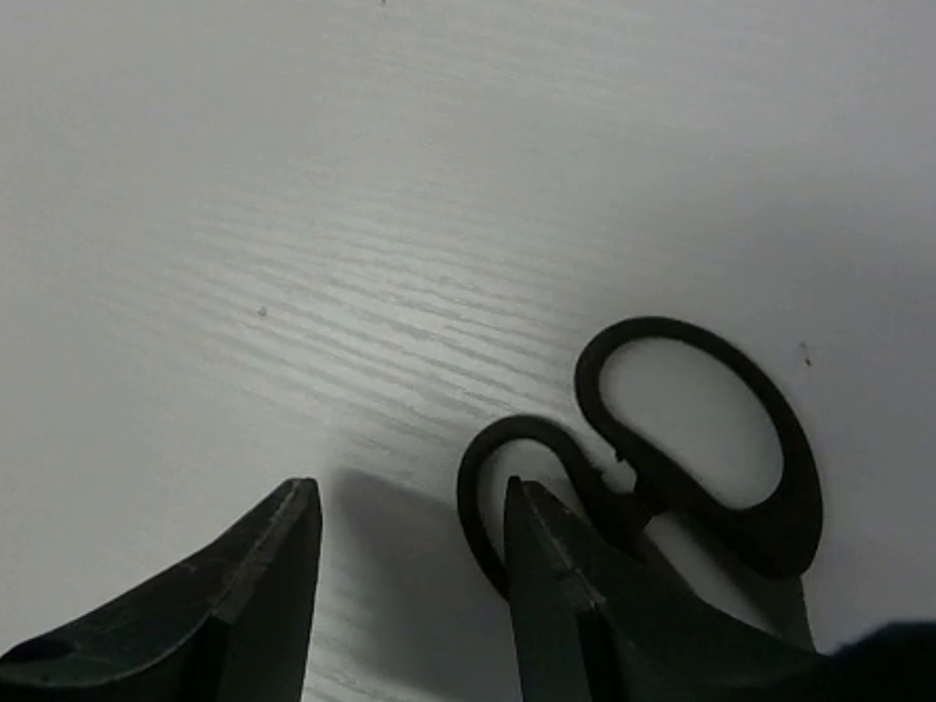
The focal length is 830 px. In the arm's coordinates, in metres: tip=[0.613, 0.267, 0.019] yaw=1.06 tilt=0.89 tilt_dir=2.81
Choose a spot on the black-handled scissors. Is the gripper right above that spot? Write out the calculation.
Black-handled scissors: pixel (774, 536)
Spot straight below the gripper: (414, 493)
Gap right in the image ≈ 0.062 m
Gap up in the image ≈ -0.006 m
Image right, in the arm's axes = (cos(yaw), sin(yaw)) = (cos(1.06), sin(1.06)) = (0.489, 0.872)
Image up, in the arm's axes = (-sin(yaw), cos(yaw)) = (-0.872, 0.489)
Move = gap right * image right + gap up * image up = 0.062 * (0.489, 0.872) + (-0.006) * (-0.872, 0.489) = (0.036, 0.051) m
New position = tip + move = (0.613, 0.267) + (0.036, 0.051) = (0.649, 0.318) m
Length of the move = sqrt(0.036^2 + 0.051^2) = 0.062 m
Lined up (within 0.02 m)? 0.062 >= 0.02, so no
